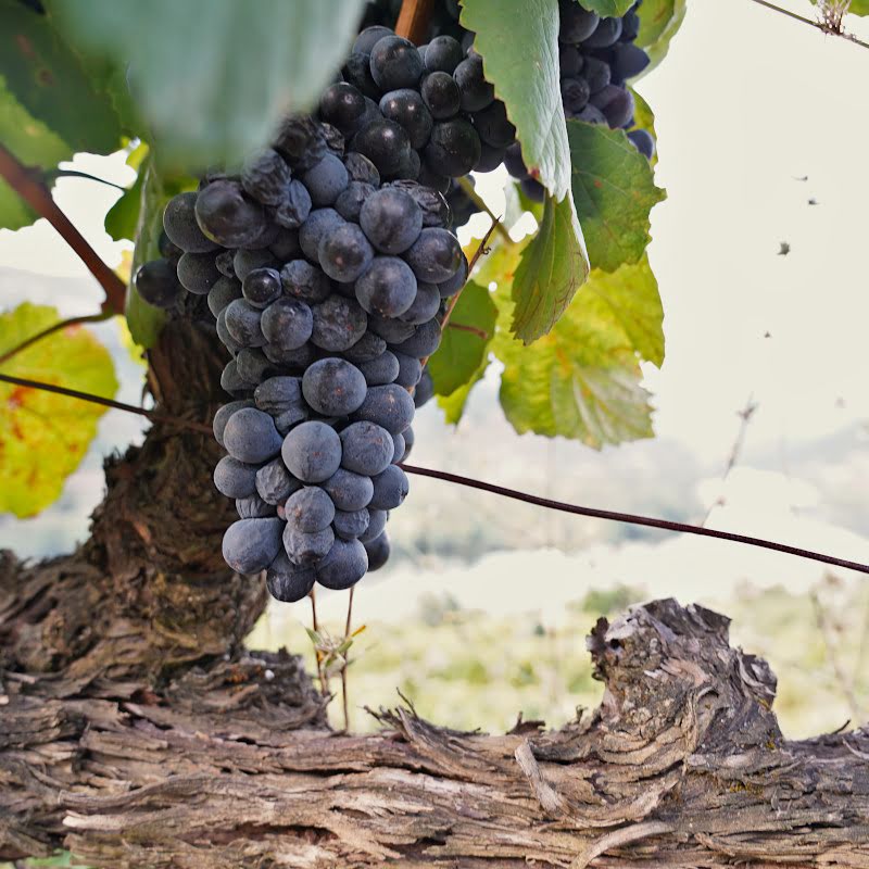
What's the span of the grape cluster at (323, 319) along its longest direction, in millimetres?
136 mm
Could you tell me the width of the single grape at (229, 215), in millimetres?
17 mm
Is the grape cluster at (323, 319) more than 170 mm wide, edge to edge? Yes or no?
No
